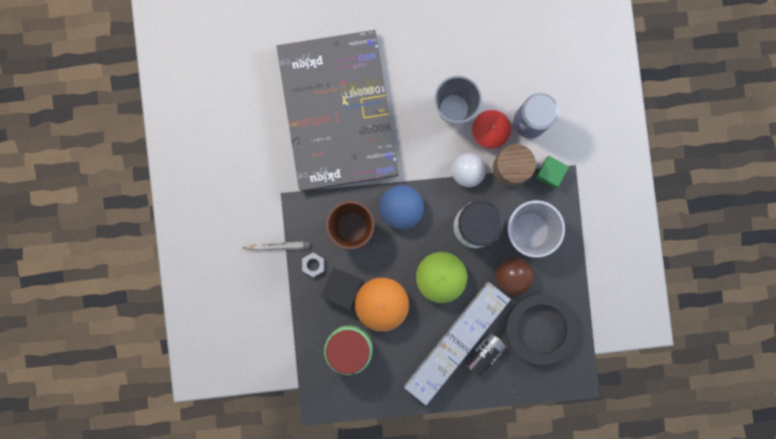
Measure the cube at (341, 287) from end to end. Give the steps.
Physical size ≈ 4.8 cm
Edge pixels: (335, 303), (347, 273)
Size in pixels = √((347 - 335)² + (303 - 273)²) = 32 px
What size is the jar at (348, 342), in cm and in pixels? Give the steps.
Physical size ≈ 7.0 cm
Edge pixels: (348, 326), (348, 374)
Size in pixels = 374 - 326 = 48 px
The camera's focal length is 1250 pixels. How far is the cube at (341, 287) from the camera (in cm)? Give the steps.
Depth = focal length · physical size / size in pixels = 1250 · 4.8 / 32 = 187.5 cm
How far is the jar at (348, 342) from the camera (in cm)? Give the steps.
Depth = focal length · physical size / size in pixels = 1250 · 7.0 / 48 = 182.3 cm
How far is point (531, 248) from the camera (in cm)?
190.2
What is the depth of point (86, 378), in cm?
268.5
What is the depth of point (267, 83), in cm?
192.5
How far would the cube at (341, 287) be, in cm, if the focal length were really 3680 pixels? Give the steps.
Depth = focal length · physical size / size in pixels = 3680 · 4.8 / 32 = 552.0 cm
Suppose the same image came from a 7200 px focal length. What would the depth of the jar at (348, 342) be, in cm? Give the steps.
Depth = focal length · physical size / size in pixels = 7200 · 7.0 / 48 = 1050.0 cm
